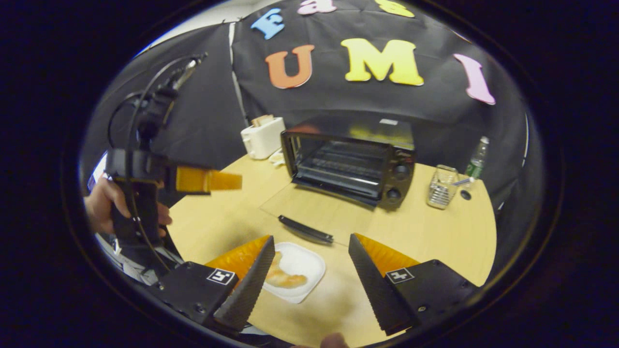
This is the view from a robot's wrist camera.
How far is the spot at pixel 360,195 from where the picture was taken, in meters? Reply in plain English.
Answer: 0.392 m.
Where in the image can you see the oven? Write 'NOT_FOUND' for anything that's not in the picture.
Answer: 350,164
At what distance from the camera does the spot at pixel 314,135 appear, in meters? Reply in plain English.
Answer: About 0.366 m.
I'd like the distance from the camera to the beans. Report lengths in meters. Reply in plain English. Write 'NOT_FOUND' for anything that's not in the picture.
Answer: NOT_FOUND
